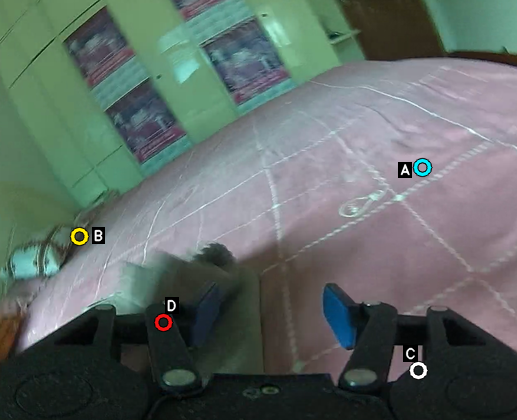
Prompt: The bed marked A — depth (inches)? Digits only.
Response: 12.5

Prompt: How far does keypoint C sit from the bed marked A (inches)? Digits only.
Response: 12.4

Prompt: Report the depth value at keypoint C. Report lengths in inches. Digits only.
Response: 2.1

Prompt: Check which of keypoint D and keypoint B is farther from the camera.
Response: keypoint B

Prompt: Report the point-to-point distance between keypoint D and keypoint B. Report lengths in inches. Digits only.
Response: 54.5

